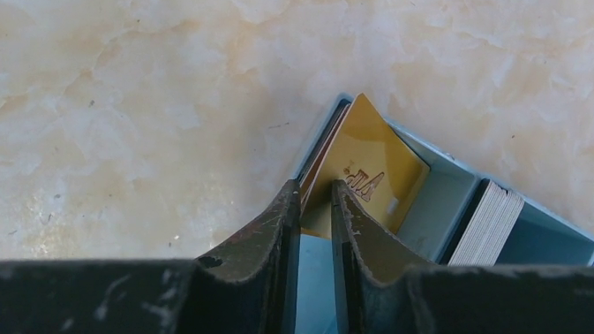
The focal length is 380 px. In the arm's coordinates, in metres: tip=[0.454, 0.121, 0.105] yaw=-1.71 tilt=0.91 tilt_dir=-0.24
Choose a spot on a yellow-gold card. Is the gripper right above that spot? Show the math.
Yellow-gold card: at (364, 157)
Where the gripper would land: (315, 186)
Error right in the picture ≈ 0.022 m
Error up in the picture ≈ 0.011 m
Picture right, in the arm's axes = (cos(yaw), sin(yaw)) = (cos(-1.71), sin(-1.71)) = (-0.139, -0.990)
Picture up, in the arm's axes = (-sin(yaw), cos(yaw)) = (0.990, -0.139)
Move = error right · picture right + error up · picture up = 0.022 · (-0.139, -0.990) + 0.011 · (0.990, -0.139) = (0.008, -0.023) m
Target = tip + move = (0.454, 0.121) + (0.008, -0.023) = (0.462, 0.098) m
Length of the move = √(0.008² + (-0.023)²) = 0.024 m
Lined up (within 0.02 m)? 0.024 ≥ 0.02, so no
